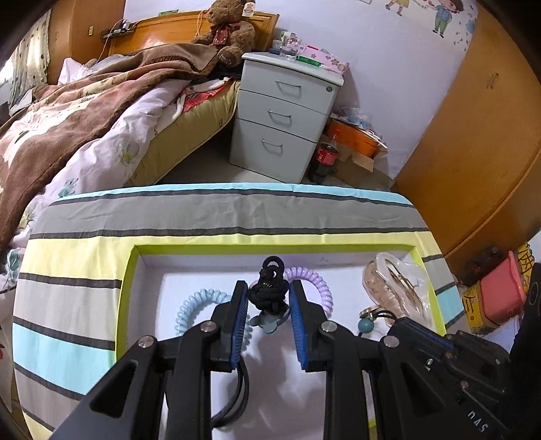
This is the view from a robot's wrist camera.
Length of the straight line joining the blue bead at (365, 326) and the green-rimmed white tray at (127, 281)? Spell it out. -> One hundred seventy-four millimetres
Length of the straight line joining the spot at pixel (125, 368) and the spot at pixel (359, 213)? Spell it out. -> Two hundred seventy-two millimetres
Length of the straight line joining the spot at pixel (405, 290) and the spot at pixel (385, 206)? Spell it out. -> One hundred sixty-one millimetres
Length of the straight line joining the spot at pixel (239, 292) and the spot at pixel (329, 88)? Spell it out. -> Eight hundred millimetres
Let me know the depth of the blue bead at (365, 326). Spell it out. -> One hundred thirty-five millimetres
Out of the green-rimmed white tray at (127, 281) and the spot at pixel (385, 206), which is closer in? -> The green-rimmed white tray at (127, 281)
